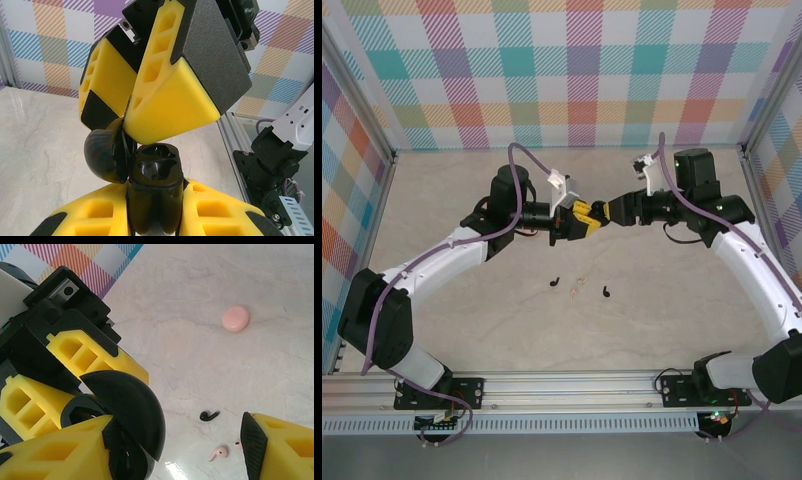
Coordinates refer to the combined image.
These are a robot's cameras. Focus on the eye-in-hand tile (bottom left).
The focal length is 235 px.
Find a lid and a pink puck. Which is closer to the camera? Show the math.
Lid: at (129, 411), depth ≈ 8.7 cm
Pink puck: at (235, 319), depth ≈ 41.8 cm
Depths: 8.7 < 41.8
Closer to the camera: lid
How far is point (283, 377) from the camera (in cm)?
35.2
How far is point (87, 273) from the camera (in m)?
0.734
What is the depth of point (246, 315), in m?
0.415
